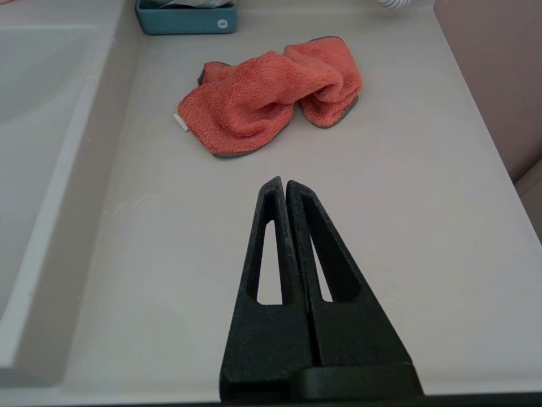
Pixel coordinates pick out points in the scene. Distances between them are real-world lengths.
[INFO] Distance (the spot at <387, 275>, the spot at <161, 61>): 32.2 centimeters
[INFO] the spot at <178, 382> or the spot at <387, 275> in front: the spot at <178, 382>
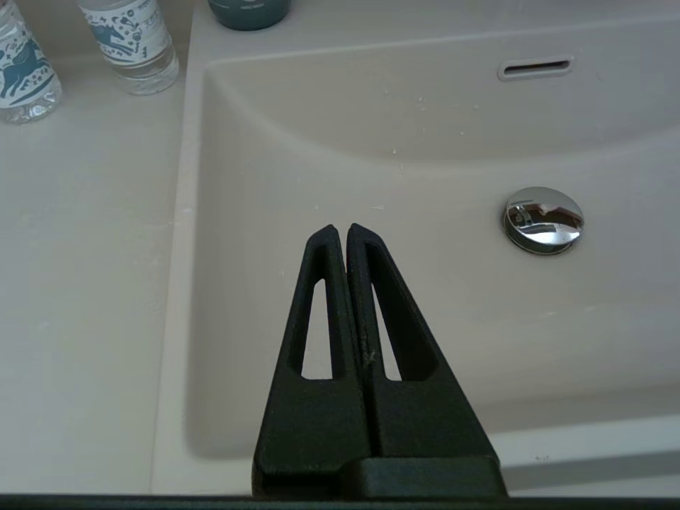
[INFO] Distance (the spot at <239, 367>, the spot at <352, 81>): 26.8 centimeters
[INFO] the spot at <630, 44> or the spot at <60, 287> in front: the spot at <60, 287>
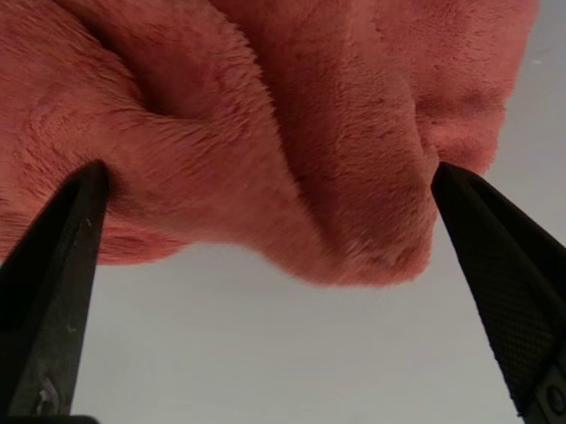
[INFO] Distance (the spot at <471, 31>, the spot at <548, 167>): 8.7 centimeters
